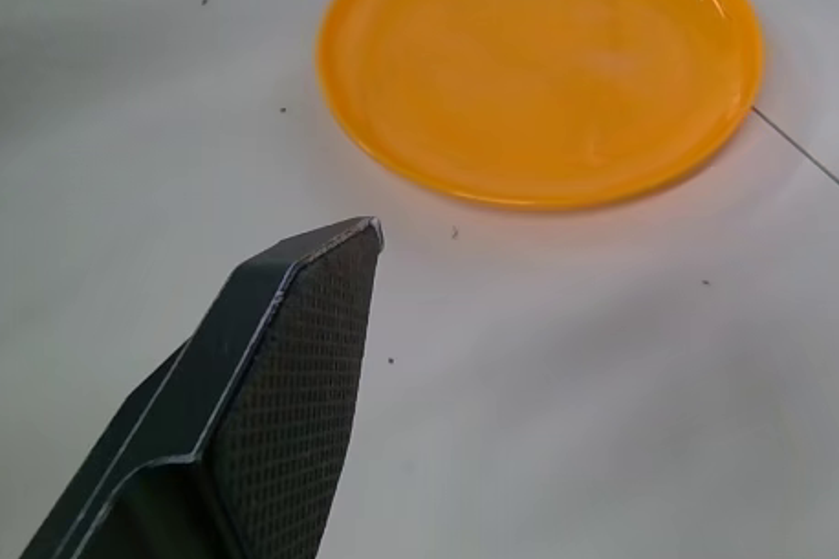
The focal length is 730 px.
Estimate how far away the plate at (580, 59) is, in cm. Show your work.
Actual size ≈ 20.3 cm
Endpoints: (317, 59), (762, 59)
Apparent size = 762 - 317 = 445 px
Depth = focal length * actual size / apparent size = 730 * 20.3 / 445 = 33.3 cm
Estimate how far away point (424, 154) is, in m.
0.30
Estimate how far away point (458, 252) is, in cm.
27.7
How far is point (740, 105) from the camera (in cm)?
31.6
